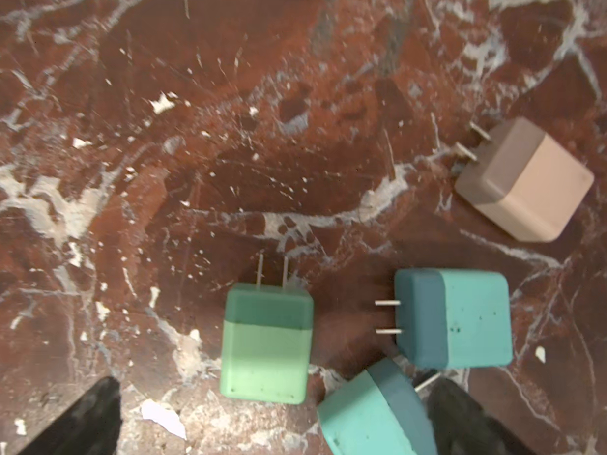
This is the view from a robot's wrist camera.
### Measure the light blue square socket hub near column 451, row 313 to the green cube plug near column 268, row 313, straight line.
0.085 m

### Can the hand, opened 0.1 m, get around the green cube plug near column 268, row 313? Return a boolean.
true

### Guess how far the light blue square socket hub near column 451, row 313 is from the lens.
0.154 m

